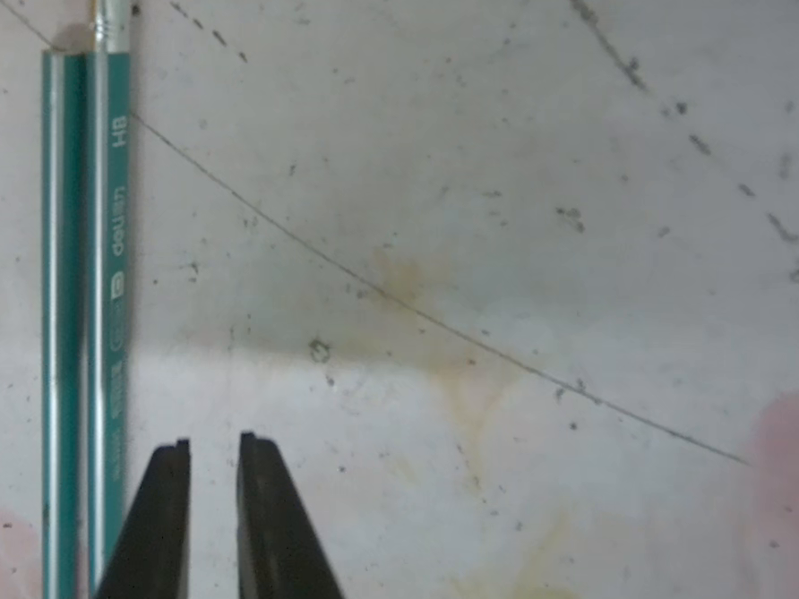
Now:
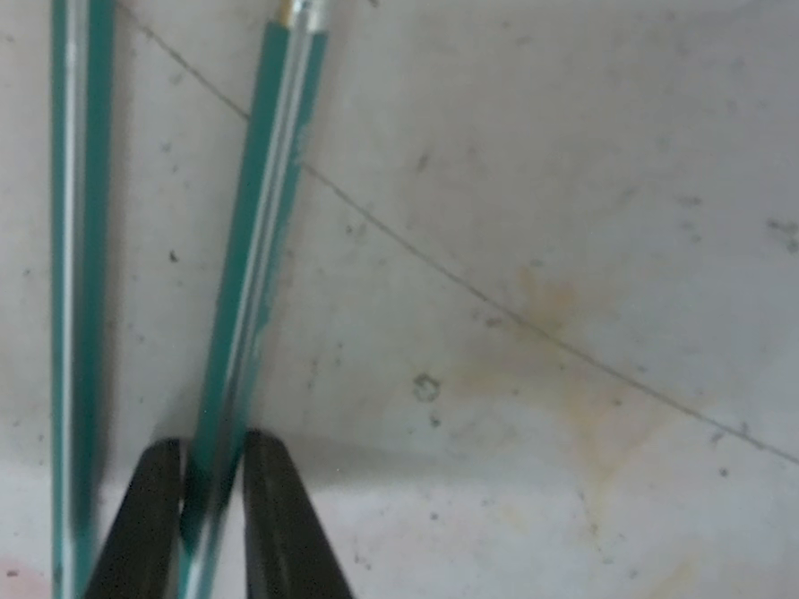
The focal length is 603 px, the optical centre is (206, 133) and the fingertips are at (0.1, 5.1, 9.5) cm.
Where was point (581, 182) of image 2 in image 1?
[408, 181]
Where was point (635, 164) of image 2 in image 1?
[445, 166]
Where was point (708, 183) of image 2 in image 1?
[503, 180]
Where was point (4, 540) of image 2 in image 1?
[1, 493]
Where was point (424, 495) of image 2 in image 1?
[330, 448]
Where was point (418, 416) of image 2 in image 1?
[317, 376]
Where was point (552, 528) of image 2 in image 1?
[440, 480]
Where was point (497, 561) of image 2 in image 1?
[401, 513]
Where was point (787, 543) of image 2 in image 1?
[644, 494]
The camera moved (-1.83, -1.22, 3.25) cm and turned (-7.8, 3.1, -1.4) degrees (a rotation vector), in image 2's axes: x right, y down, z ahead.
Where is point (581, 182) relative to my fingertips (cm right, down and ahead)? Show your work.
Match in image 1: (408, 181)
Lens distortion: small
Without the rotation = (408, 181) rotated by (7.8, -3.1, 1.4) degrees = (372, 103)
Parallax in x = 372 - 581 = -209 px
Pixels from centre = 372 - 206 = 166 px
Depth = (focal length * move right - pixels from centre * move ahead) / parallax = (603 * (-1.83) - 166 * 3.25) / (-209) = (-1103.49 - 539.5) / (-209) = -1642.99 / (-209) = 7.9 cm
Right of the camera = (x - centre x) * depth / focal length = (581 - 206) * 7.9 / 603 = 4.9 cm
Down from the camera = (y - centre y) * depth / focal length = (182 - 133) * 7.9 / 603 = 0.6 cm
From the fingertips = (right, down, depth) - fingertips = (4.9, 0.6, 7.9) - (0.1, 5.1, 9.5) = (4.8, -4.5, -1.6) cm
If I closed now, would that point be between the fingertips? no
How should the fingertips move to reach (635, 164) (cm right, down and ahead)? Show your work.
Match in image 1: (445, 166)
Lens distortion: small
Without the rotation = (445, 166) rotated by (7.8, -3.1, 1.4) degrees = (408, 89)
Parallax in x = 408 - 635 = -227 px
Pixels from centre = 408 - 206 = 202 px
Depth = (focal length * move right - pixels from centre * move ahead) / parallax = (603 * (-1.83) - 202 * 3.25) / (-227) = (-1103.49 - 656.5) / (-227) = -1759.99 / (-227) = 7.8 cm
Right of the camera = (x - centre x) * depth / focal length = (635 - 206) * 7.8 / 603 = 5.5 cm
Down from the camera = (y - centre y) * depth / focal length = (164 - 133) * 7.8 / 603 = 0.4 cm
From the fingertips = (right, down, depth) - fingertips = (5.5, 0.4, 7.8) - (0.1, 5.1, 9.5) = (5.4, -4.7, -1.7) cm
If I closed now, would that point be between the fingertips? no
